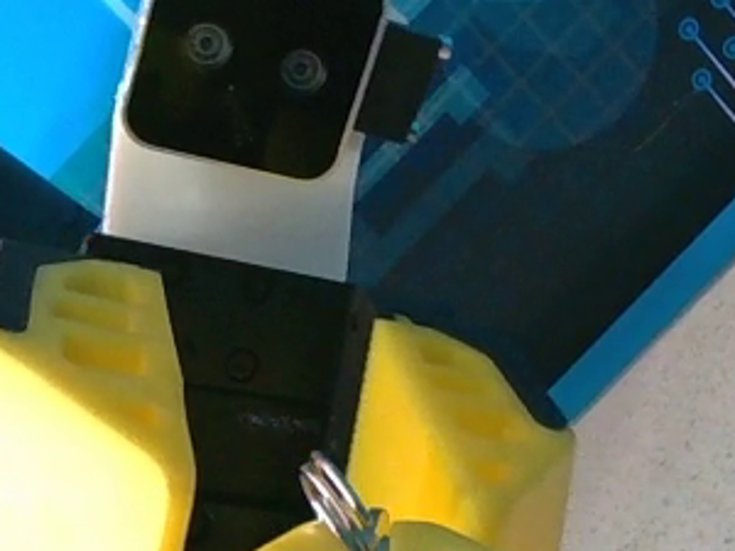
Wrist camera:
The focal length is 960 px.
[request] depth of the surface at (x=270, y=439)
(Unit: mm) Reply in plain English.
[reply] The depth of the surface at (x=270, y=439) is 182 mm.
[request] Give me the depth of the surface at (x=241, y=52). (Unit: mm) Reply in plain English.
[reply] Relative to the camera, the surface at (x=241, y=52) sits at a depth of 174 mm.
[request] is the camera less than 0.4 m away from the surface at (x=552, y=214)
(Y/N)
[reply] N
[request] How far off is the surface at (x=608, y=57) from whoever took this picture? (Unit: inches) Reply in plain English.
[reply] The camera sees the surface at (x=608, y=57) at a depth of 30.0 in.
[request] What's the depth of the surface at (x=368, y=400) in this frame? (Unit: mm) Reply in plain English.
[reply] From where the picture was taken, the surface at (x=368, y=400) is about 161 mm away.
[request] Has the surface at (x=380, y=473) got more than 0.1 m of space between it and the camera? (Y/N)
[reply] Y
